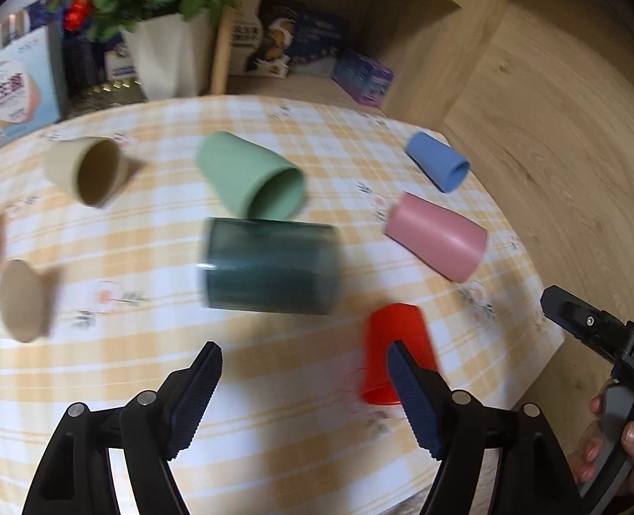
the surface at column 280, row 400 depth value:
0.174 metres
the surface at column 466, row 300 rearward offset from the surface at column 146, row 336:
0.123 metres
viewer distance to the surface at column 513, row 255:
0.400 metres
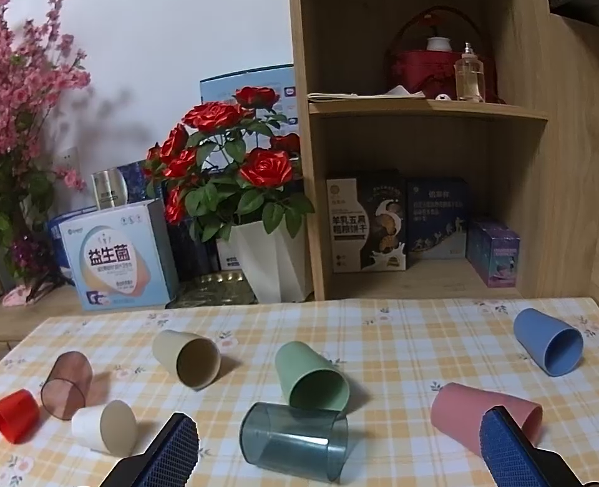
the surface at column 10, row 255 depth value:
1.017 metres
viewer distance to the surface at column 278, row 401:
0.449 metres
